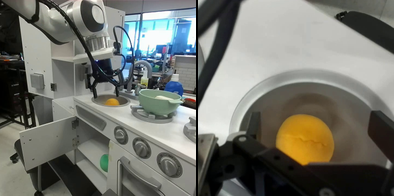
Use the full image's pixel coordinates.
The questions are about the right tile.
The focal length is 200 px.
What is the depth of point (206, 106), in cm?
21.1
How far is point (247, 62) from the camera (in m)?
0.185
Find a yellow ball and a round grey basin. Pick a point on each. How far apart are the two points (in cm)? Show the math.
Yellow ball: at (304, 139), depth ~ 19.2 cm
Round grey basin: at (312, 75), depth ~ 17.5 cm
Offset across the image ~ 5.9 cm
Depth offset = 19.2 - 17.5 = 1.7 cm
Straight-line distance = sqrt(offset across the image**2 + depth offset**2) = sqrt(5.9**2 + 1.7**2) = 6.1 cm
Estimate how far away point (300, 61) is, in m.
0.175
